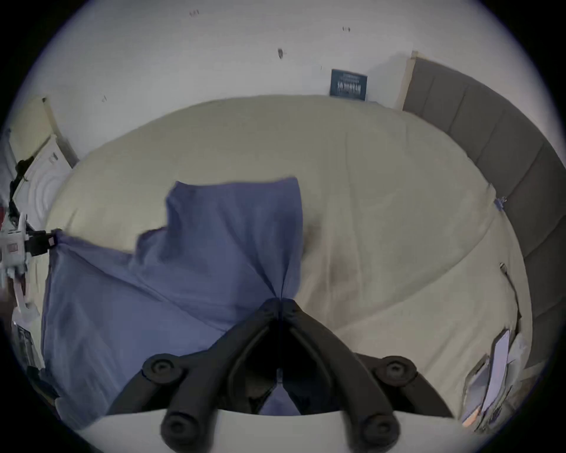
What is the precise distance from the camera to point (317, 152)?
0.274 meters

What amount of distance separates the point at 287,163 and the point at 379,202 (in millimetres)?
150

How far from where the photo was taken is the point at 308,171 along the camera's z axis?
241 millimetres

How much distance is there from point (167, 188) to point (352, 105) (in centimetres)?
68.2

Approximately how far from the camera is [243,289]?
157mm

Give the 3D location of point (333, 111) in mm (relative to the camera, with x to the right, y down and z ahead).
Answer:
(162, -372, 440)

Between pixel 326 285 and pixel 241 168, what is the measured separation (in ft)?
0.676

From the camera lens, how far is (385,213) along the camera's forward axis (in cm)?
19.8

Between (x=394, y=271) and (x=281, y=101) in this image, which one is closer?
(x=394, y=271)

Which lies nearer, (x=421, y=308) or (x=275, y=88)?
(x=421, y=308)

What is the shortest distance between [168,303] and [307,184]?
23.2 cm

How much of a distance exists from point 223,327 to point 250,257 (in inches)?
3.11

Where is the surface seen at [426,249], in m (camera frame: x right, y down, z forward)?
(0.189, 0.029, 0.167)

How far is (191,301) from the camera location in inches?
5.83

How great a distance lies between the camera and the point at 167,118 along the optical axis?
516mm

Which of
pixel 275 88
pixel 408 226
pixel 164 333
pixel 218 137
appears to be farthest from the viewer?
pixel 275 88

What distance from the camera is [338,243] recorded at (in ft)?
0.579

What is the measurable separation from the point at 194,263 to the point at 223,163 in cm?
17.3

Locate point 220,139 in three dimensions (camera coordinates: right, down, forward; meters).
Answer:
(-0.136, -0.188, 0.315)

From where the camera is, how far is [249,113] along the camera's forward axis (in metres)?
0.429

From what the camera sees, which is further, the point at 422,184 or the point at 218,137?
the point at 218,137

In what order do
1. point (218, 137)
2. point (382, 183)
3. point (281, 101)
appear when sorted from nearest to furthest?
point (382, 183)
point (218, 137)
point (281, 101)

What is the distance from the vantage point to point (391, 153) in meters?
0.286
